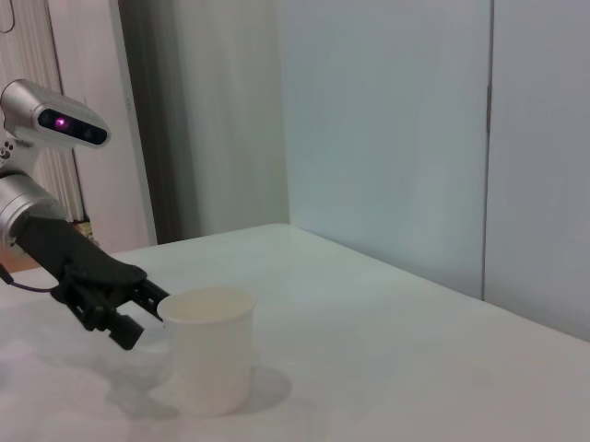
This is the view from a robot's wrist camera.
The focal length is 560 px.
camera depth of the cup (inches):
16
